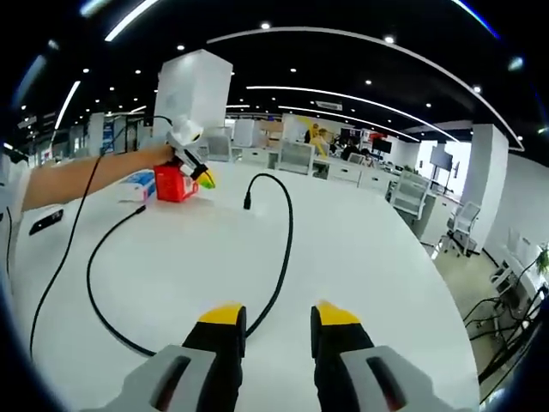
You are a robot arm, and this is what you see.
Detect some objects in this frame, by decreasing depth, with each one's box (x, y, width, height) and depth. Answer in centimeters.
black monitor: [372, 138, 20, 16]; 409.9 cm
white office chair: [347, 153, 18, 12]; 331.8 cm
white office chair: [202, 127, 30, 34]; 234.8 cm
white office chair: [240, 148, 29, 20]; 217.7 cm
white office chair: [276, 140, 39, 35]; 213.1 cm
white office chair: [390, 172, 40, 48]; 173.2 cm
red box: [154, 165, 44, 38]; 40.8 cm

